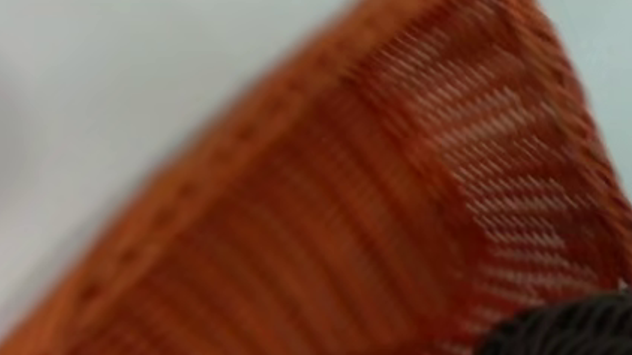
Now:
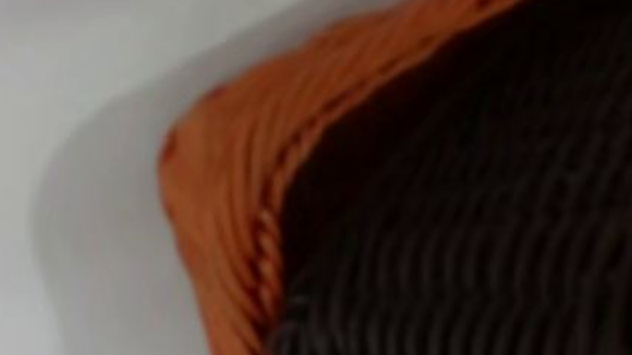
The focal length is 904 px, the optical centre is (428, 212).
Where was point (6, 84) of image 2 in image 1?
out of view
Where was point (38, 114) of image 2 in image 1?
out of view
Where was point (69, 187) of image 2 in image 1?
out of view
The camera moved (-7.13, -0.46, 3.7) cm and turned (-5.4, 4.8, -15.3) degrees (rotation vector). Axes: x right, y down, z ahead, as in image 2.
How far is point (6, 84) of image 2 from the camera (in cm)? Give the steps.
In image 1: out of view, so can't triangulate
Depth by eye ≈ 23.9 cm
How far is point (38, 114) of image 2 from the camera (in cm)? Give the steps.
In image 1: out of view, so can't triangulate
Depth by eye ≈ 24.7 cm
